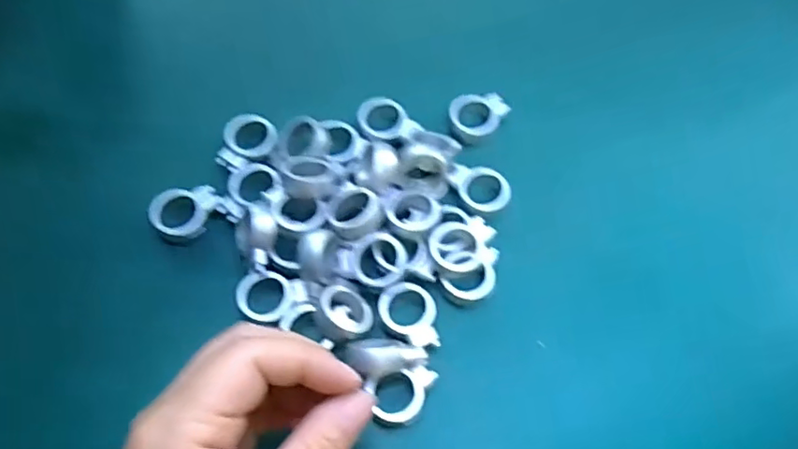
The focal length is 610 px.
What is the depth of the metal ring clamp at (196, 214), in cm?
30.1
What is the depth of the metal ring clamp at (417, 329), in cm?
28.9
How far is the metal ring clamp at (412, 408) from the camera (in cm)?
27.6
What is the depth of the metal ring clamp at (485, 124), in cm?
33.4
